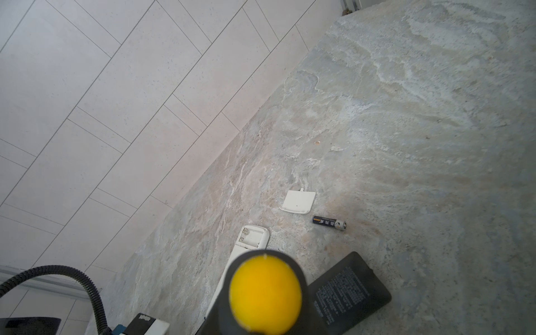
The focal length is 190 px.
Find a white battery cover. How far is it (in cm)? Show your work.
Location: (299, 201)
Edge pixels: (294, 213), (301, 188)
Size in the image = √((301 − 294)² + (213 − 188)²) = 26 px
Actual size ≈ 3.7 cm
Distance from the camera = focal length × actual size / size in the image = 190 × 3.7 / 26 = 27.0 cm
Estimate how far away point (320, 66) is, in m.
0.453
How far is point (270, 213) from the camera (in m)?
0.301
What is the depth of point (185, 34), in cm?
46.8
